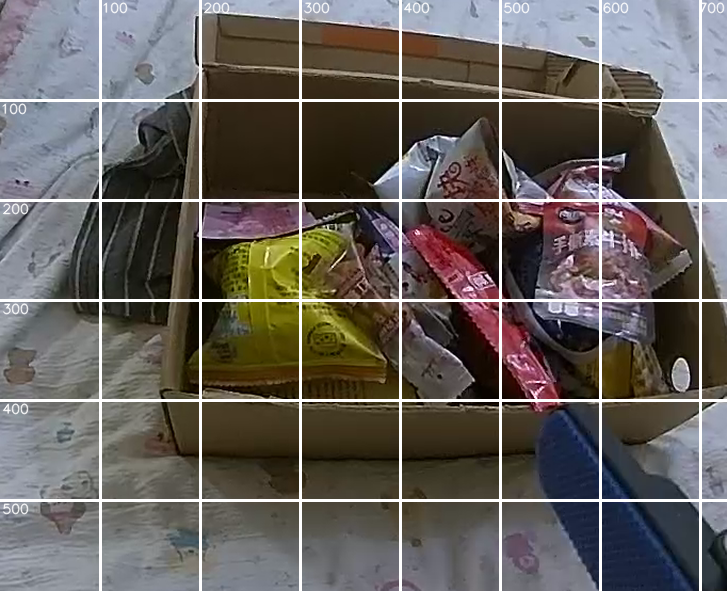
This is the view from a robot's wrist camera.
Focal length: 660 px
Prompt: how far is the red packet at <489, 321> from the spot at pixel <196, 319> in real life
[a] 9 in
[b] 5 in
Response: [b]

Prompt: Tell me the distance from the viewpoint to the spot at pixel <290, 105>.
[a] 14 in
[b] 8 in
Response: [a]

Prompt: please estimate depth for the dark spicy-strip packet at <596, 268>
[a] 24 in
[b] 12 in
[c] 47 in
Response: [b]

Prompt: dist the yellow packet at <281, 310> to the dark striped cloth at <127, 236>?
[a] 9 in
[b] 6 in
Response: [b]

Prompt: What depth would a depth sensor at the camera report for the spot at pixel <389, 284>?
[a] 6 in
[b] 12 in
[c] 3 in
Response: [b]

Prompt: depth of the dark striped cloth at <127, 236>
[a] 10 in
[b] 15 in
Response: [b]

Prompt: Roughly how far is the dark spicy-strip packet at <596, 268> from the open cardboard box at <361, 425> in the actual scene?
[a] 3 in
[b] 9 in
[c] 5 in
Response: [c]

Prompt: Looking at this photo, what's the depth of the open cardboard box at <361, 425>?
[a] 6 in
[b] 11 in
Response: [b]

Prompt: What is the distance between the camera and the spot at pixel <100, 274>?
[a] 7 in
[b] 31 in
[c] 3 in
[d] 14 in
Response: [d]

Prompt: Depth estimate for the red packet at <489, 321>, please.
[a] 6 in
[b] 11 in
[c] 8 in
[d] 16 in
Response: [b]

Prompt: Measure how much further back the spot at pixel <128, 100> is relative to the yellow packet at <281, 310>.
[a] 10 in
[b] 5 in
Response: [a]

